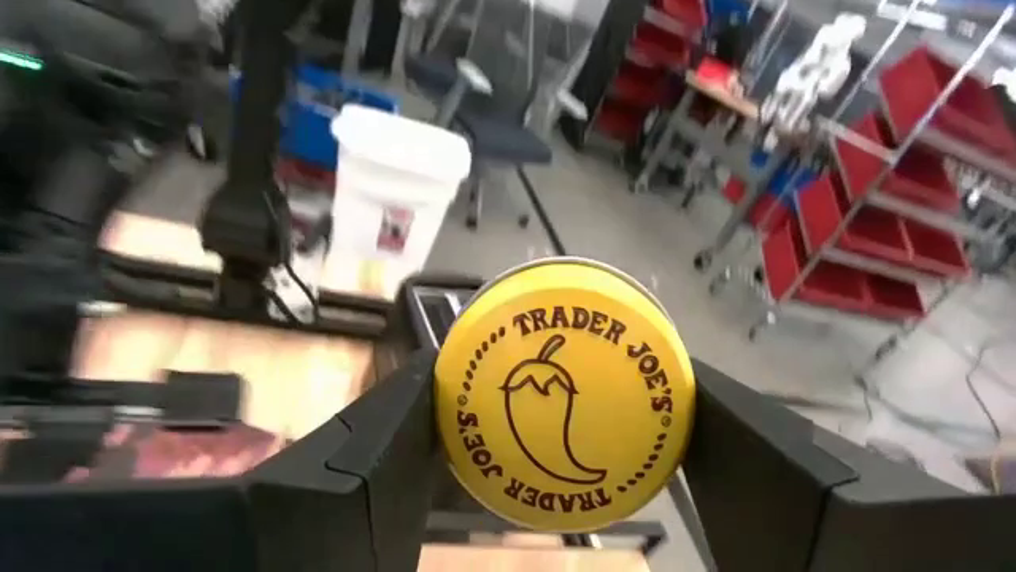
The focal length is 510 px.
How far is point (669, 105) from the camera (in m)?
4.068
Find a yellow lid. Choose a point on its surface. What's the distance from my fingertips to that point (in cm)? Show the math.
Where the fingertips would meet: at (561, 377), depth ≈ 10.9 cm
Yellow lid: at (565, 382), depth ≈ 8.6 cm
Forward = object depth - fingertip depth = 8.6 - 10.9 = -2.3 cm
Right of the fingertips ≈ -0.1 cm
Down from the fingertips ≈ -0.3 cm
Distance = √(forward² + right² + down²) = √((-2.3)² + (-0.1)² + (-0.3)²) = 2.3 cm
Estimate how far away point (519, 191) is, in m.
3.314
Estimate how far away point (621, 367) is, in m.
0.085
